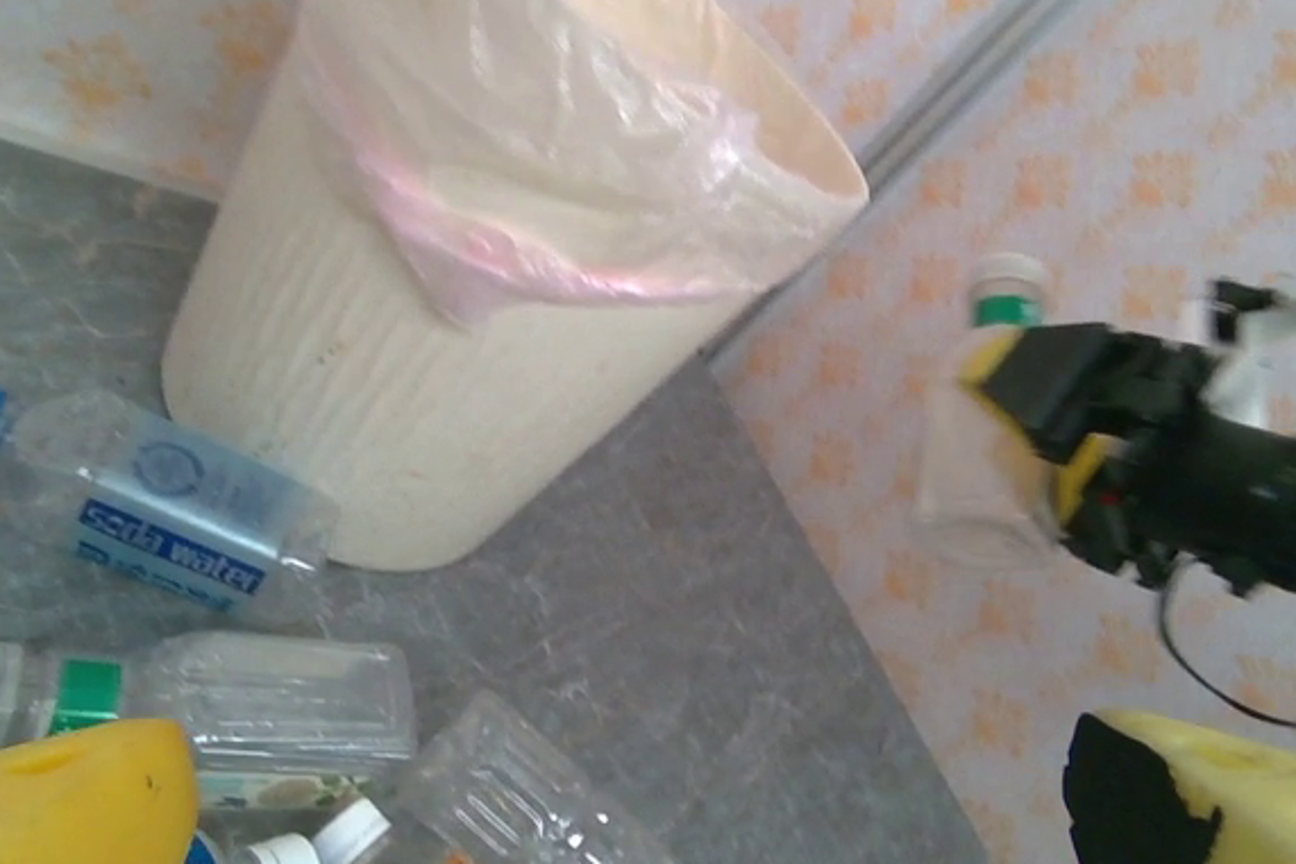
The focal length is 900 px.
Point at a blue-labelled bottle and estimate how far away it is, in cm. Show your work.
Location: (103, 479)
Edges: (99, 562), (160, 418)
Apparent size = sqrt((160 - 99)^2 + (562 - 418)^2) = 156 px
Actual size ≈ 6.5 cm
Depth = focal length * actual size / apparent size = 900 * 6.5 / 156 = 37.5 cm
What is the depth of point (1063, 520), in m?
0.400
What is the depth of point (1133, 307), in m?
0.717
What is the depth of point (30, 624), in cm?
35.2
